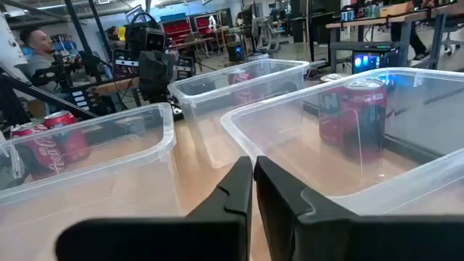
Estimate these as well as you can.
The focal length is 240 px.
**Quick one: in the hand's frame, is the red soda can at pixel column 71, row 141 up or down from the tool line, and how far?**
3.1 inches down

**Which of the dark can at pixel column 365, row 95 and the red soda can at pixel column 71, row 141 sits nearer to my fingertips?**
dark can

